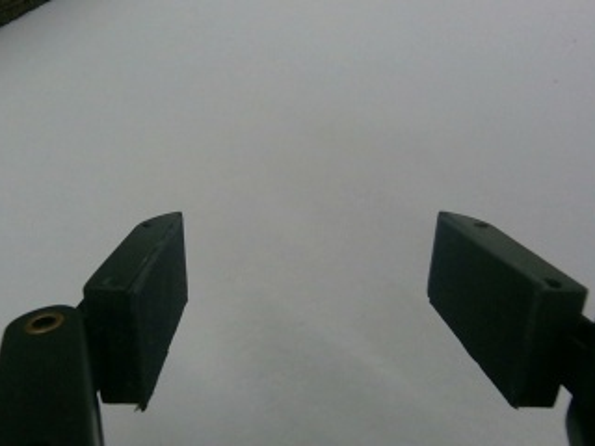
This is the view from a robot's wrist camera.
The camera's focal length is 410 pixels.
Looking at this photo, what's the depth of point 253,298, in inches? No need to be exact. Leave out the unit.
7

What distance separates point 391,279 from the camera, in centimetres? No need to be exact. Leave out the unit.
18

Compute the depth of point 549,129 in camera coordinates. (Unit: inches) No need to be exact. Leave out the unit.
9

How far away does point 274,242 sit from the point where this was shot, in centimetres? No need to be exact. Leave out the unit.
19

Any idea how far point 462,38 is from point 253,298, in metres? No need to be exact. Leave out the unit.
0.21

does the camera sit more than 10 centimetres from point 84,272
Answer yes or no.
Yes

